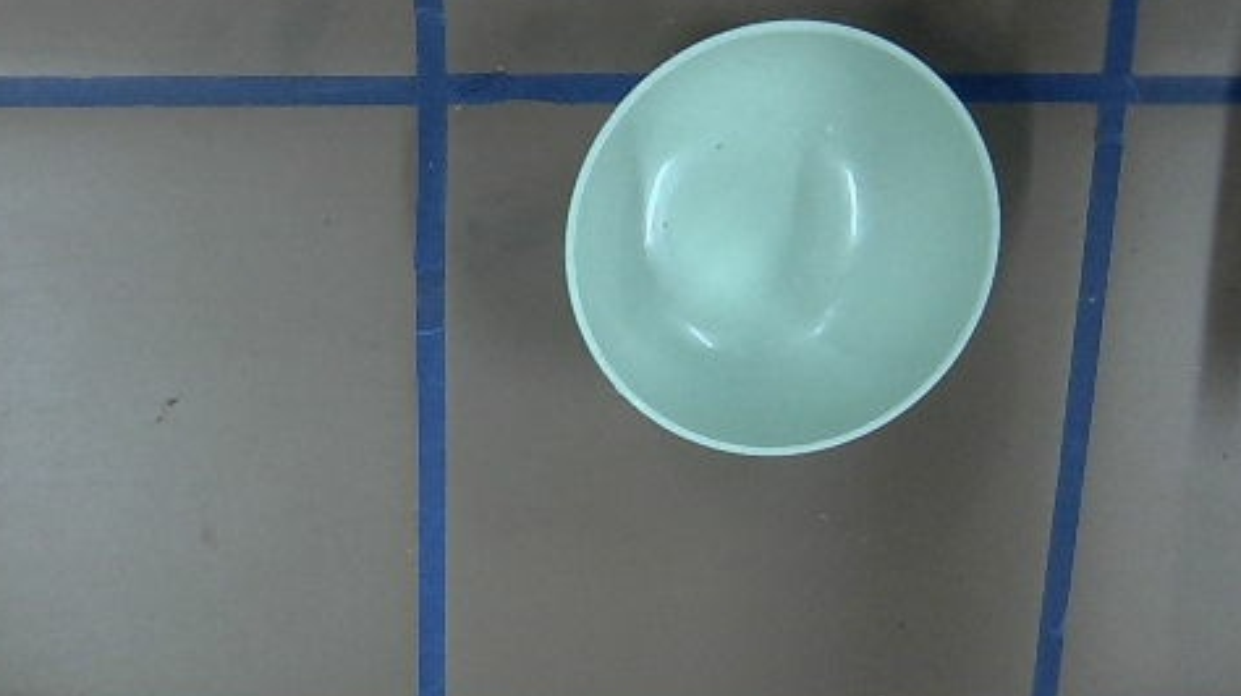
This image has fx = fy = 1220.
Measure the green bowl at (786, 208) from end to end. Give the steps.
Physical size ≈ 13.4 cm
Opposite edges: (566, 238), (998, 238)
Apparent size = 998 − 566 = 432 px
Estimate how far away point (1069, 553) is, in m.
0.459
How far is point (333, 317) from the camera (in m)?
0.433
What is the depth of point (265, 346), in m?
0.435
